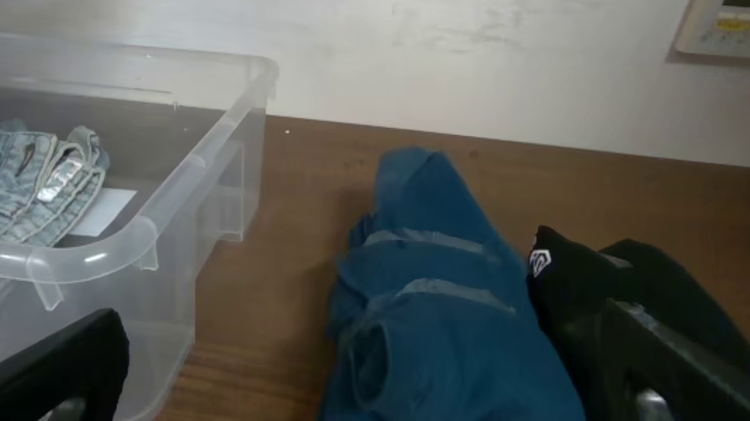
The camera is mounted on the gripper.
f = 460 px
How far are the tips of the gripper jaws from the teal garment seen at column 448, row 357 (inches)? Answer in a sentence.
Answer:
The fingertips are 4.9 in from the teal garment seen at column 448, row 357.
Does reaching the larger black garment seen at column 625, row 272 mean moving the hand left or right? Tell me briefly.
Answer:
Right, that's it.
How far in front of the tool tip does the larger black garment seen at column 625, row 272 sit along the gripper's axis, ignoring sideways offset (inches)? Answer in a sentence.
Answer:
I'd say 7.0 in.
Would you need to slide right to line up with the container seen at column 170, row 104?
Answer:
No
